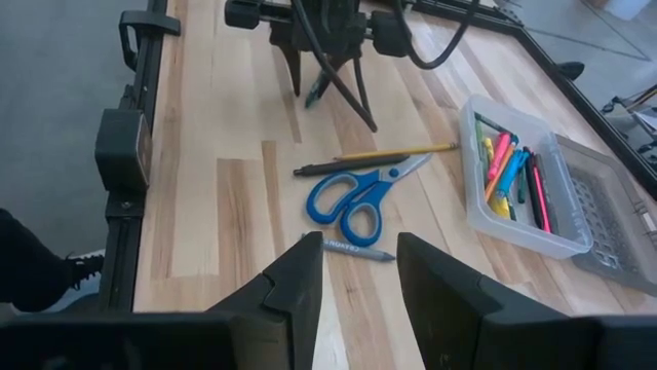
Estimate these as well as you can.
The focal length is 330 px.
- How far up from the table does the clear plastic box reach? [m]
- 0.04 m
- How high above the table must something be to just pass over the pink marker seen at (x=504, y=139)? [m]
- 0.03 m
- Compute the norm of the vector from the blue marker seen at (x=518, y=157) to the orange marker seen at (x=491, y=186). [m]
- 0.10 m
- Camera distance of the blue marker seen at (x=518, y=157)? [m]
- 0.43 m
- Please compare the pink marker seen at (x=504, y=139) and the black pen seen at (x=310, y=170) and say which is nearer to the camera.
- the black pen
